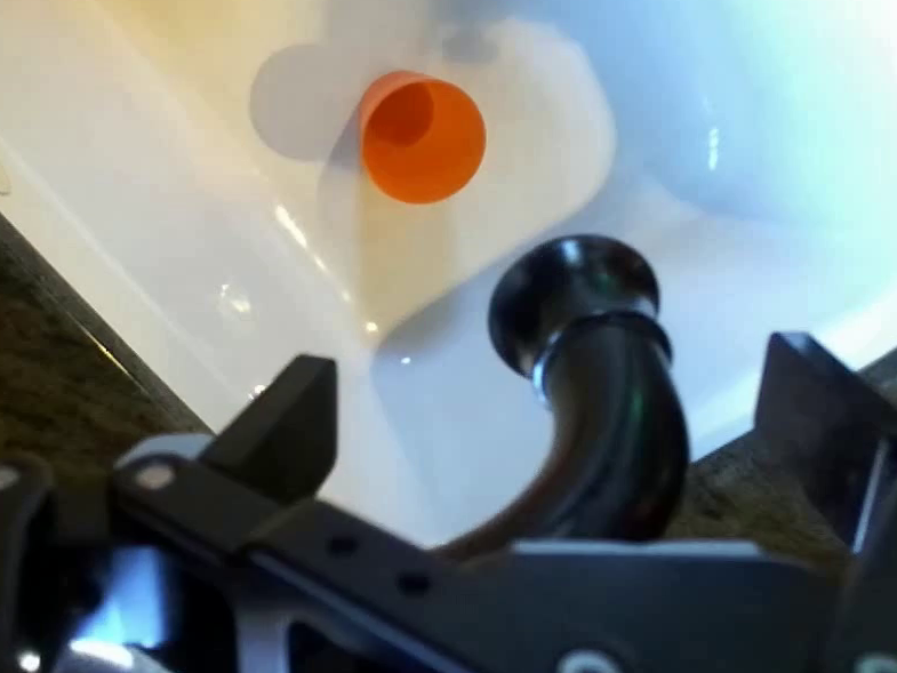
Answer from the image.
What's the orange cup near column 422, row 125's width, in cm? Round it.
Around 7 cm
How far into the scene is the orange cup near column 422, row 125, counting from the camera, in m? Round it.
Around 0.51 m
